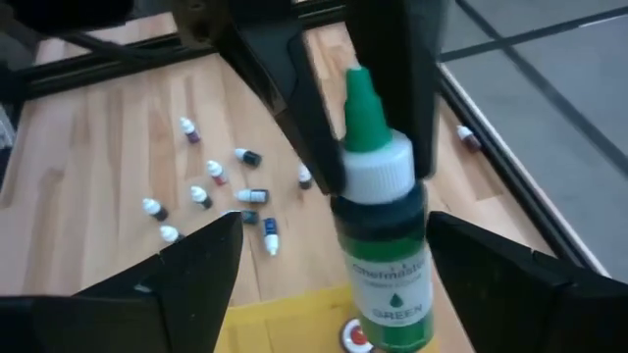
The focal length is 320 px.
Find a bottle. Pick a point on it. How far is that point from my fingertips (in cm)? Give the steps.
Where the fingertips would meet: pixel (343, 228), depth ~ 10.9 cm
Bottle: pixel (378, 207), depth ~ 10.2 cm
Forward = object depth - fingertip depth = 10.2 - 10.9 = -0.7 cm
Right of the fingertips ~ 1.0 cm
Down from the fingertips ~ -0.8 cm
Straight-line distance = sqrt(forward**2 + right**2 + down**2) = sqrt((-0.7)**2 + 1.0**2 + (-0.8)**2) = 1.5 cm
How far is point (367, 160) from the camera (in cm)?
9.6
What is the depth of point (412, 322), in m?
0.126
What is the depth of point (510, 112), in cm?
158.4
